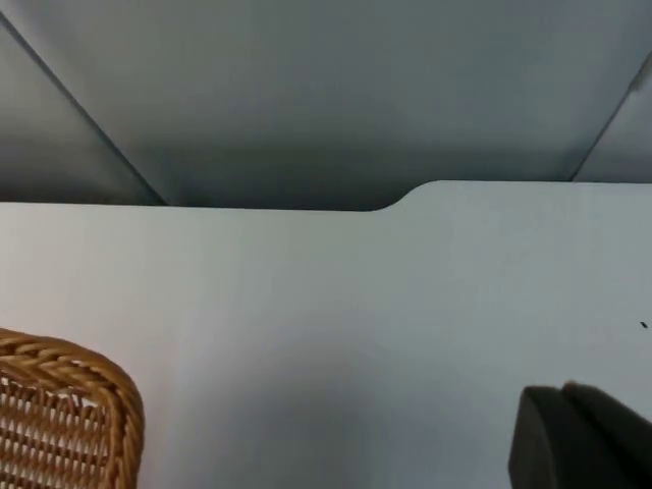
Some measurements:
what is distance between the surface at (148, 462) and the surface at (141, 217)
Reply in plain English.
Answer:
Straight-line distance, the surface at (148, 462) to the surface at (141, 217): 19.5 cm.
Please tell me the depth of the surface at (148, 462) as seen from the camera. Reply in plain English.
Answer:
The distance from the camera to the surface at (148, 462) comes out to 45.7 cm.
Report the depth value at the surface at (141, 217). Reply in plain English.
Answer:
The surface at (141, 217) lies at roughly 51.8 cm from the camera.
